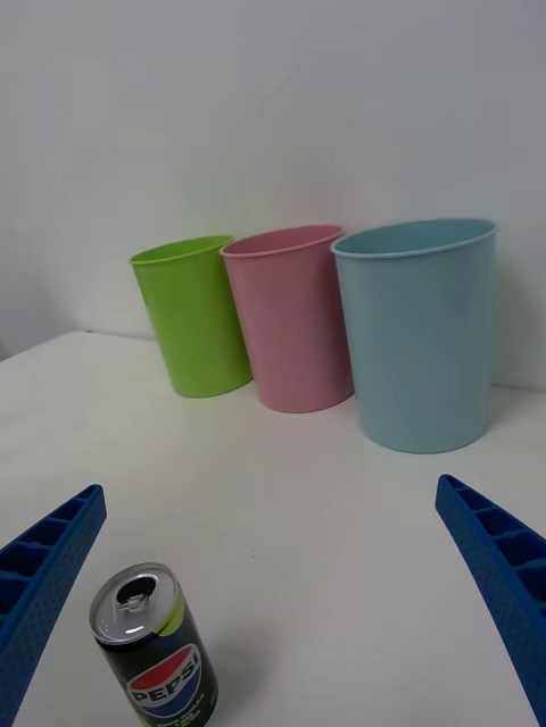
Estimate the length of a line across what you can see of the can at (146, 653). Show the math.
True size ≈ 5.1 cm
Edges: (111, 668), (198, 633)
Size in pixels = √((198 − 111)² + (668 − 633)²) = 94 px
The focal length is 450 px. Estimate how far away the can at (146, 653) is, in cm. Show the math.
Distance = focal length × true size ÷ size in pixels = 450 × 5.1 ÷ 94 = 24.4 cm
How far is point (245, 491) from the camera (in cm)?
48.2
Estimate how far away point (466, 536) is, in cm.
12.0
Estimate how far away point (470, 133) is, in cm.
48.5
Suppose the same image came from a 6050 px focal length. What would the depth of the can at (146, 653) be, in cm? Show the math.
Distance = focal length × true size ÷ size in pixels = 6050 × 5.1 ÷ 94 = 328.2 cm
